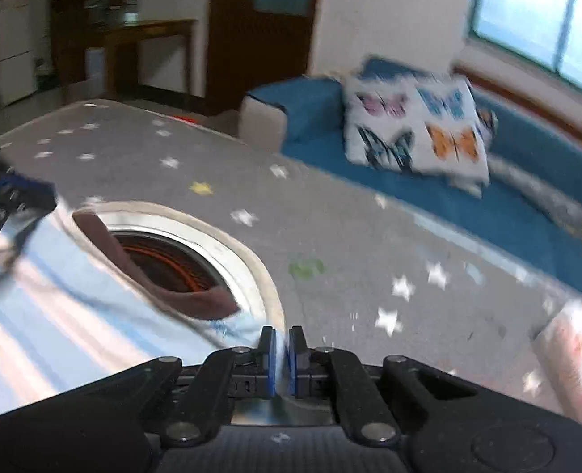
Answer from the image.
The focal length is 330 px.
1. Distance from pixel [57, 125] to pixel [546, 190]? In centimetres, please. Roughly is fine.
About 185 centimetres.
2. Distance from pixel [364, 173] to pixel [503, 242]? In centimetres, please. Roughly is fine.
About 56 centimetres.
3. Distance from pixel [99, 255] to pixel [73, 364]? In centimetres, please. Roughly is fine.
About 11 centimetres.
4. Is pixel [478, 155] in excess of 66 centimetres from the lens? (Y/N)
Y
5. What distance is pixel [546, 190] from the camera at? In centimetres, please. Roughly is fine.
I'd say 125 centimetres.
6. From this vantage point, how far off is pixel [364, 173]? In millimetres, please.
1170 millimetres, roughly.
